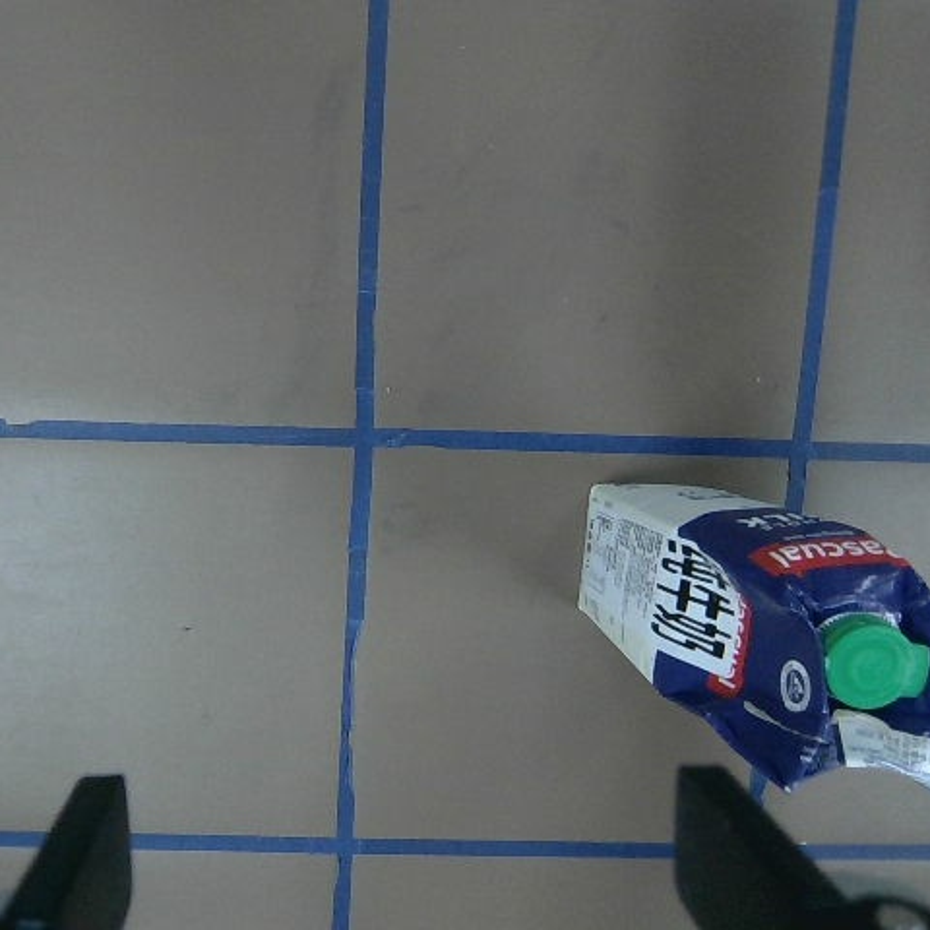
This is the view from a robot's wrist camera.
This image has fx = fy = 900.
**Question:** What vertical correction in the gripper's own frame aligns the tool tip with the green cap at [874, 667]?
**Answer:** Down by 0.025 metres.

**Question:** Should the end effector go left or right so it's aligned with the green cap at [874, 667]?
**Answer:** Right.

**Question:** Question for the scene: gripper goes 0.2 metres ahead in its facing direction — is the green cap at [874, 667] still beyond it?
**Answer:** Nope.

